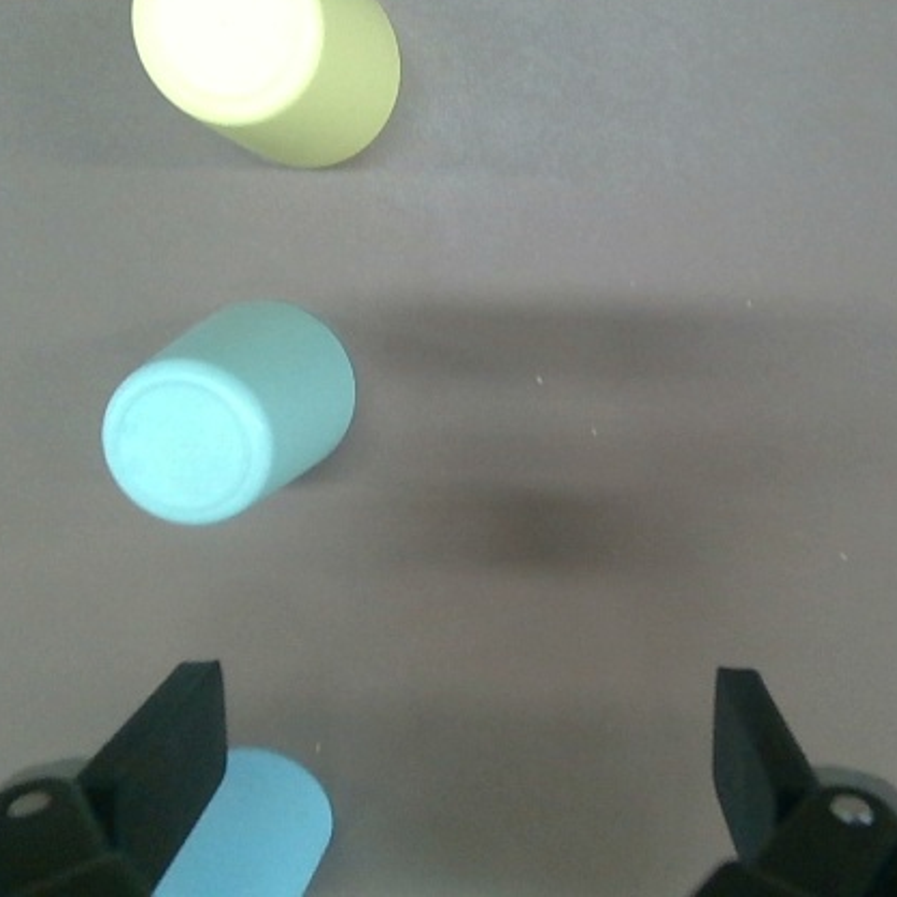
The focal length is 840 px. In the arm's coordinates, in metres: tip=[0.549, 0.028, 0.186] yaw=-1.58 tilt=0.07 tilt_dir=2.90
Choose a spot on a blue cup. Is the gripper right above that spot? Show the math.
Blue cup: pixel (259, 829)
Spot straight below the gripper: (509, 442)
Error right in the picture ≈ -0.110 m
Error up in the picture ≈ -0.161 m
Picture right, in the arm's axes = (cos(yaw), sin(yaw)) = (cos(-1.58), sin(-1.58)) = (-0.009, -1.000)
Picture up, in the arm's axes = (-sin(yaw), cos(yaw)) = (1.000, -0.009)
Move = error right × picture right + error up × picture up = -0.110 × (-0.009, -1.000) + (-0.161) × (1.000, -0.009) = (-0.160, 0.111) m
New position = tip + move = (0.549, 0.028) + (-0.160, 0.111) = (0.389, 0.139) m
Length of the move = √((-0.160)² + 0.111²) = 0.195 m
Lined up (within 0.02 m)? 0.195 ≥ 0.02, so no
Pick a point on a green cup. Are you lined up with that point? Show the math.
Green cup: pixel (229, 414)
Spot straight below the gripper: (509, 442)
Error right in the picture ≈ -0.086 m
Error up in the picture ≈ 0.032 m
Picture right, in the arm's axes = (cos(yaw), sin(yaw)) = (cos(-1.58), sin(-1.58)) = (-0.009, -1.000)
Picture up, in the arm's axes = (-sin(yaw), cos(yaw)) = (1.000, -0.009)
Move = error right × picture right + error up × picture up = -0.086 × (-0.009, -1.000) + 0.032 × (1.000, -0.009) = (0.033, 0.086) m
New position = tip + move = (0.549, 0.028) + (0.033, 0.086) = (0.582, 0.114) m
Length of the move = √(0.033² + 0.086²) = 0.092 m
Lined up (within 0.02 m)? 0.092 ≥ 0.02, so no
